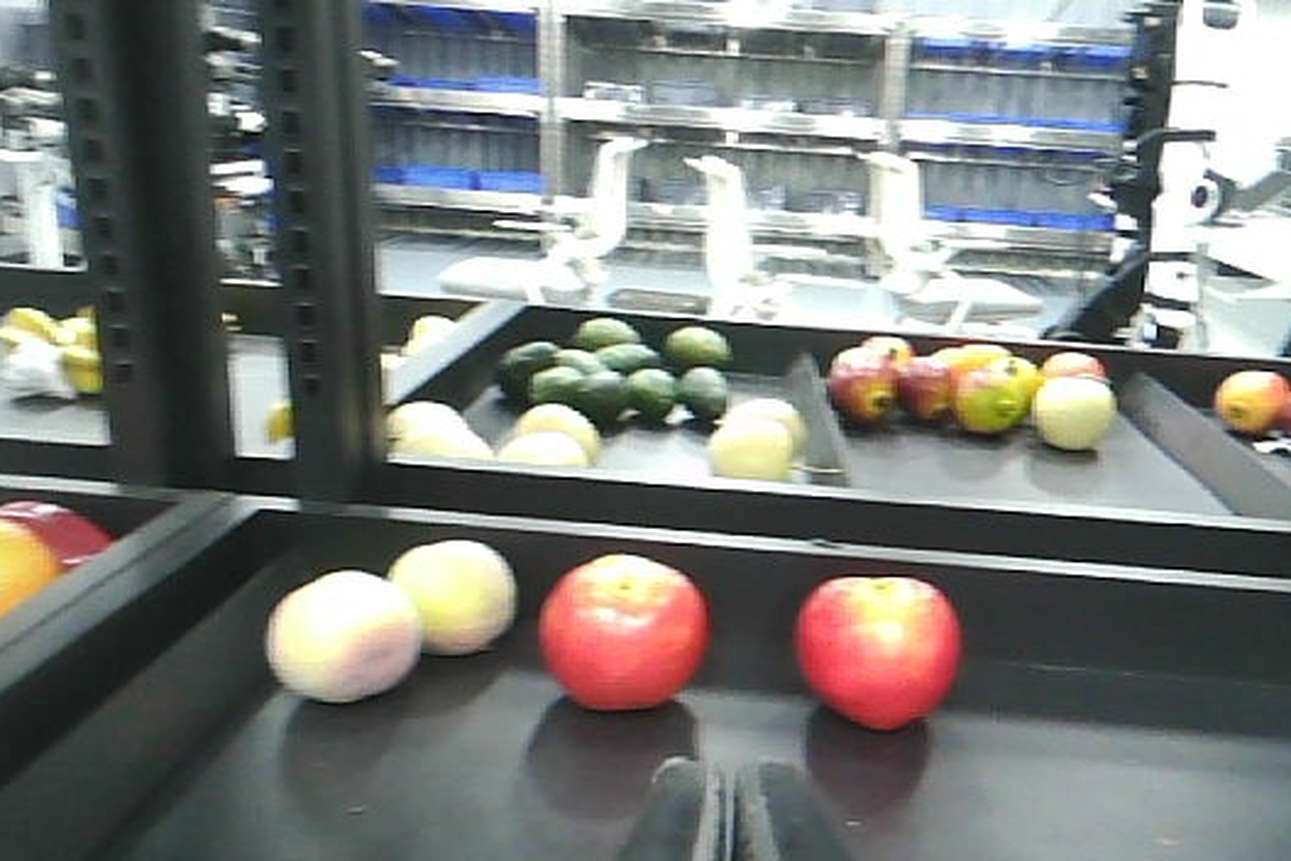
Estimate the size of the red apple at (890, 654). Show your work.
Actual size ≈ 9.7 cm
Endpoints: (798, 654), (959, 654)
Apparent size = 959 − 798 = 161 px
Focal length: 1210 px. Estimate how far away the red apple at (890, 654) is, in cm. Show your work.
Distance = focal length × actual size ÷ apparent size = 1210 × 9.7 ÷ 161 = 72.9 cm
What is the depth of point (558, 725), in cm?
72.0
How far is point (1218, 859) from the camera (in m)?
0.629
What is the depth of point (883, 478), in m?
1.209
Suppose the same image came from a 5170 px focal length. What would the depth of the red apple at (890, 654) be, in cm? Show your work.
Distance = focal length × actual size ÷ apparent size = 5170 × 9.7 ÷ 161 = 311.5 cm
